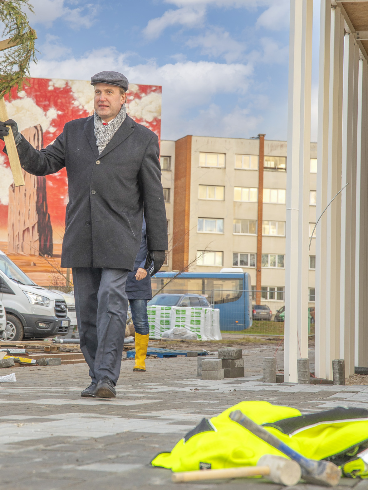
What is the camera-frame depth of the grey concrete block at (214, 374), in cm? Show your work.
Edges: (201, 376), (223, 373)
Physical span parallel to the image plane ≈ 23.1 cm
Span in pixels = √((223 − 201)² + (376 − 373)²) = 22 px
Focal length ≈ 770 px
Distance from the camera = focal length × physical span ÷ span in pixels = 770 × 23.1 ÷ 22 = 808.5 cm
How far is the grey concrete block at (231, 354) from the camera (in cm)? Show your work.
Edges: (217, 353), (242, 353)
Physical span parallel to the image plane ≈ 26.9 cm
Span in pixels = 242 − 217 = 25 px
Distance from the camera = focal length × physical span ÷ span in pixels = 770 × 26.9 ÷ 25 = 828.5 cm
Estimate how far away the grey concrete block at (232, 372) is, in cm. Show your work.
Edges: (223, 373), (244, 372)
Physical span parallel to the image plane ≈ 22.4 cm
Span in pixels = √((244 − 223)² + (373 − 372)²) = 21 px
Distance from the camera = focal length × physical span ÷ span in pixels = 770 × 22.4 ÷ 21 = 821.3 cm
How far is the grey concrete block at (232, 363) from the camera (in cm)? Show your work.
Edges: (221, 363), (244, 363)
Physical span parallel to the image plane ≈ 24.4 cm
Span in pixels = 244 − 221 = 23 px
Distance from the camera = focal length × physical span ÷ span in pixels = 770 × 24.4 ÷ 23 = 816.9 cm
